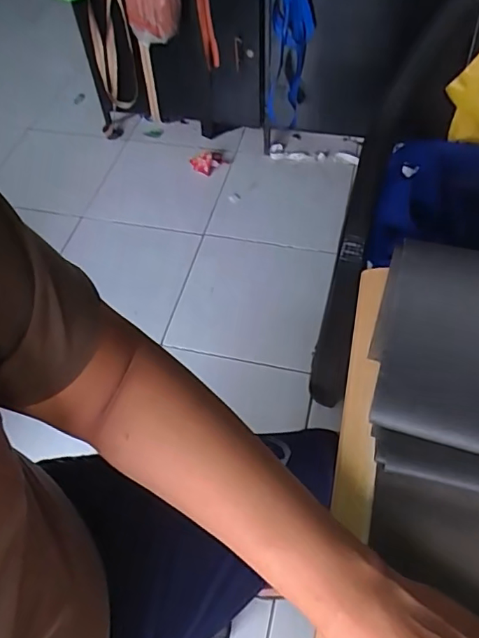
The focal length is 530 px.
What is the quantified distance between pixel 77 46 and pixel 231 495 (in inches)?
85.42

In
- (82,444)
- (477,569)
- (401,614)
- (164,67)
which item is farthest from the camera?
(164,67)

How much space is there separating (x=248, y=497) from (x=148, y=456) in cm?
7.9

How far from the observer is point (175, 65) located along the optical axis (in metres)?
1.51

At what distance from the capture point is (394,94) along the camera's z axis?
4.313 feet

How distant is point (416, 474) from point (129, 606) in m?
0.34

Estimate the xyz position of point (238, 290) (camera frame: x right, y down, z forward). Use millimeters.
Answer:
(-5, -91, 1650)

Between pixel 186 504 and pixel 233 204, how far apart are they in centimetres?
137.3

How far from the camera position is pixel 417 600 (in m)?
0.32

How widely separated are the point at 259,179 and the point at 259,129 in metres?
0.16

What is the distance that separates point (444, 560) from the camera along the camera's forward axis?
36.2cm

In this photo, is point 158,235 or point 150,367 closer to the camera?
point 150,367

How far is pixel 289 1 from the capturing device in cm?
131.8

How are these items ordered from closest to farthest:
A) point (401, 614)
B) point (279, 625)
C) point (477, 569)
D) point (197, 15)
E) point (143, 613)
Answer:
1. point (401, 614)
2. point (477, 569)
3. point (143, 613)
4. point (279, 625)
5. point (197, 15)

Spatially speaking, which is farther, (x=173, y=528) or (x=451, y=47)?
(x=451, y=47)

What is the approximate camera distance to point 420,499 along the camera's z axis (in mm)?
378

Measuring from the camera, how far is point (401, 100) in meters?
1.29

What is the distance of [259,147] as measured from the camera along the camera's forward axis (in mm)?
1785

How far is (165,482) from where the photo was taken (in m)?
0.38

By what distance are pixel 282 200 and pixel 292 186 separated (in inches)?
3.17

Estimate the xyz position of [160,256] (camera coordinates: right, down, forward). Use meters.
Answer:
(-0.255, -0.203, 1.682)

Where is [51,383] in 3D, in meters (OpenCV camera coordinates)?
(-0.122, 0.041, 0.341)

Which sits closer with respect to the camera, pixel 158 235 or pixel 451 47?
pixel 451 47
